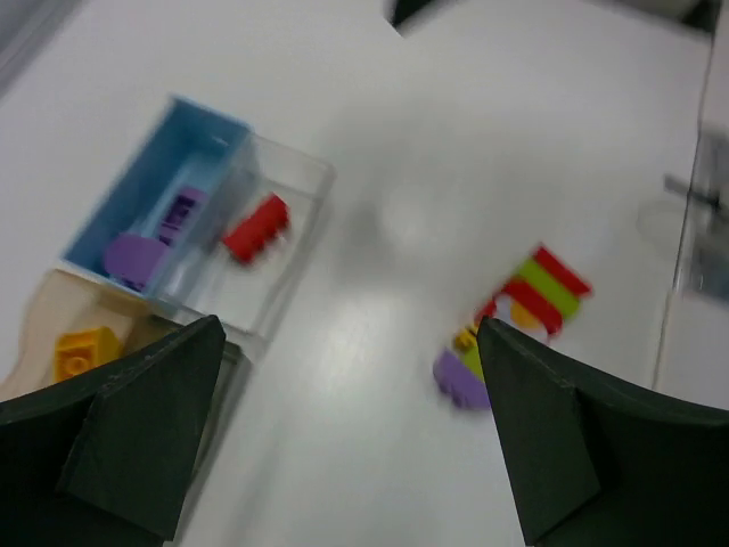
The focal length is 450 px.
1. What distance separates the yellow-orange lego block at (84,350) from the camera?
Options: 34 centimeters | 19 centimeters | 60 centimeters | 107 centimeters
34 centimeters
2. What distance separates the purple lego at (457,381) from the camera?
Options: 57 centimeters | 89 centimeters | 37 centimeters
37 centimeters
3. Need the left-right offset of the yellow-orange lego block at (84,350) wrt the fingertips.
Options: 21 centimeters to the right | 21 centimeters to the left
21 centimeters to the left
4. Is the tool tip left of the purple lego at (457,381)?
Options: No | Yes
Yes
